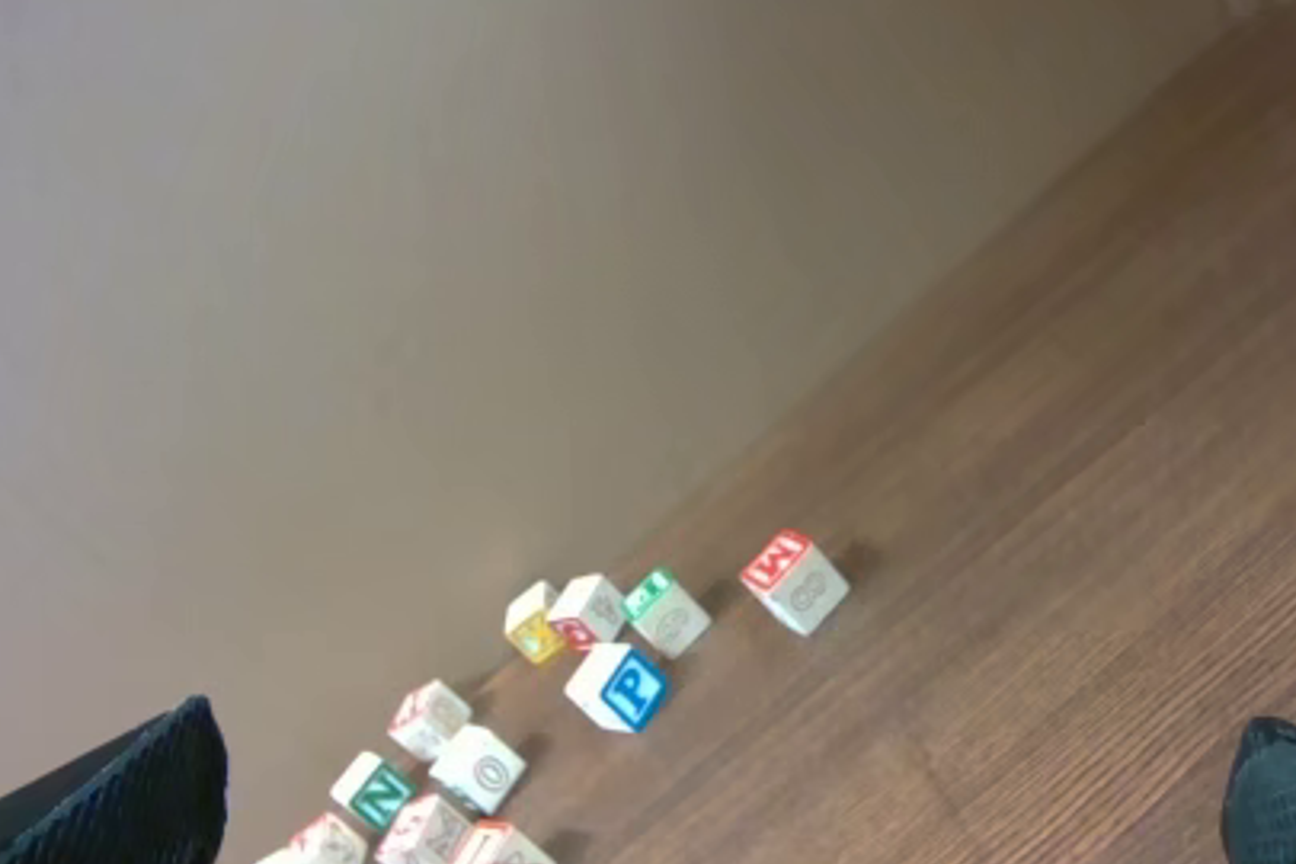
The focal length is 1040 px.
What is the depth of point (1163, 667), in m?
0.321
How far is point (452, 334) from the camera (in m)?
0.592
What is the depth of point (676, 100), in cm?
59.5
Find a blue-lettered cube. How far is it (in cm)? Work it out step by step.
Pixel: (619, 680)
Endpoints: (586, 660), (653, 714)
Span in pixels = sqrt((653 - 586)**2 + (714 - 660)**2) = 86 px
Actual span ~ 4.1 cm
Distance from the camera = focal length * actual span / span in pixels = 1040 * 4.1 / 86 = 49.6 cm
